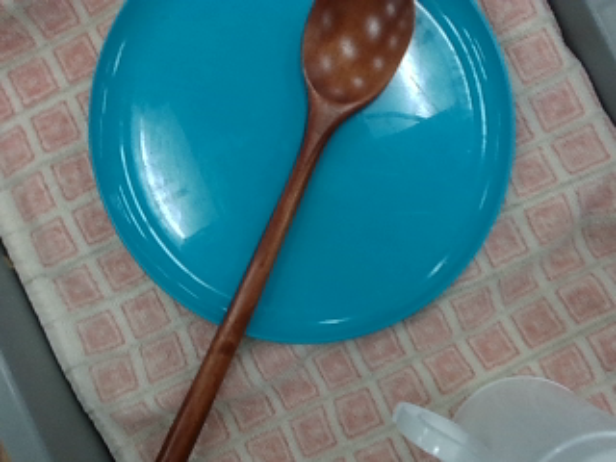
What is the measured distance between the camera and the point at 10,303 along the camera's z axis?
0.254 m

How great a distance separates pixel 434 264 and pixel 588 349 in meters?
0.074

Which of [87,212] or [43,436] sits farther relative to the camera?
[87,212]

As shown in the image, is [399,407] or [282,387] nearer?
[399,407]

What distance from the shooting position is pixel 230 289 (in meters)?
0.252

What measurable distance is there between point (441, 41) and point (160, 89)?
121mm

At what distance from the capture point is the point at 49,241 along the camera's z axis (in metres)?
0.260

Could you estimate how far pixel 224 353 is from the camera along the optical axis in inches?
9.51

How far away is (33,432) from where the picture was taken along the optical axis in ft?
0.774

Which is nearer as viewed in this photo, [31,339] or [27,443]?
[27,443]

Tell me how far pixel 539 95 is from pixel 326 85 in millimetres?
90

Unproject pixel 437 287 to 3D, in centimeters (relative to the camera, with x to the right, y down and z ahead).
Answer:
(5.1, 2.4, 24.8)

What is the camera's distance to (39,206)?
260mm

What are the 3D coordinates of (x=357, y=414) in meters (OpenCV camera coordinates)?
(0.017, 0.080, 0.255)

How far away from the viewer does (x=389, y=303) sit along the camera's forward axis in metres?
0.249

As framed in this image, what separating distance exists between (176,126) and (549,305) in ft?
0.589

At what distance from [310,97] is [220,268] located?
82mm

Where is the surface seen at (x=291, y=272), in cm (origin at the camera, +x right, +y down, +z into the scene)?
(-1.1, 1.8, 25.3)

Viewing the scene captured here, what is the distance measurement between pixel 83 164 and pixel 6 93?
0.152ft

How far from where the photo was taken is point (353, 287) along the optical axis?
25.2 cm

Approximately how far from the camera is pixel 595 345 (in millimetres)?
251
